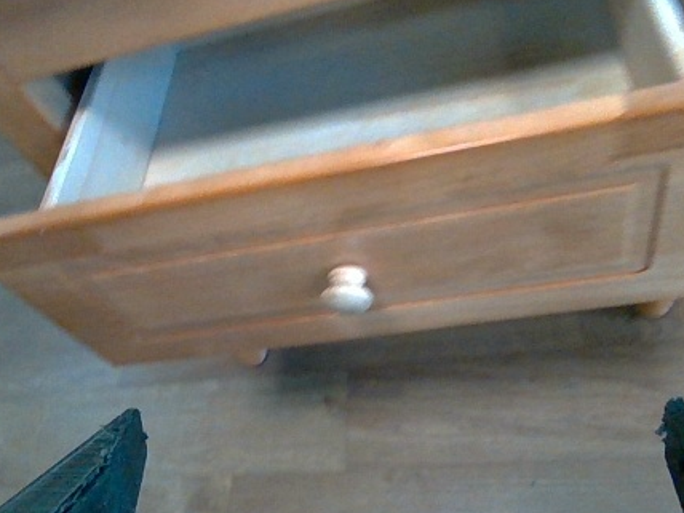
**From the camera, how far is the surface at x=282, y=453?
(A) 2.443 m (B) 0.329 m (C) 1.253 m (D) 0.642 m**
D

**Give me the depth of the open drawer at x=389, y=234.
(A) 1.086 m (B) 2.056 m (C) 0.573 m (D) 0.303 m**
D

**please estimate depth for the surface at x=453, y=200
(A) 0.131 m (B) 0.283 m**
B

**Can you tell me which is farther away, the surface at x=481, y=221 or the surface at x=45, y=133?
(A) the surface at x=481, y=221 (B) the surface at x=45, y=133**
B

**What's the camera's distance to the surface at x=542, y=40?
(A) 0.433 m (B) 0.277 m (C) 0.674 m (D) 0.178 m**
A

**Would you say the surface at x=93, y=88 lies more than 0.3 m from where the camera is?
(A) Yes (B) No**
A

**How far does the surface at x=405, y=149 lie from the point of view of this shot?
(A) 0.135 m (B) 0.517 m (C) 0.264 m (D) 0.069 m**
C

